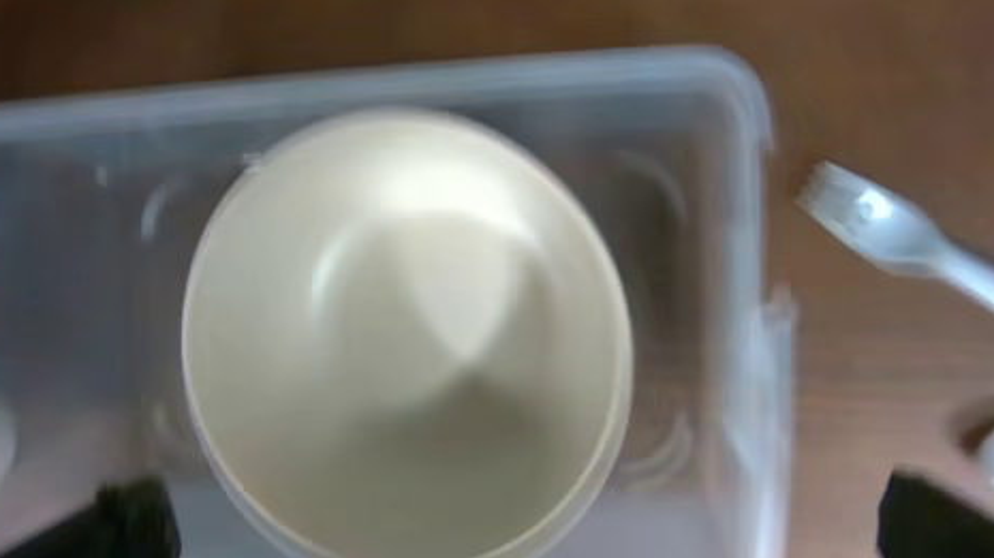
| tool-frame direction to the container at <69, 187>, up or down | down |
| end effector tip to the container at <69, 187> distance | 32.8 cm |
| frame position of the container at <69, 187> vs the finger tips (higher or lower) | higher |
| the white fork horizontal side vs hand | right |
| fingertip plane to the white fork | 19.4 cm |
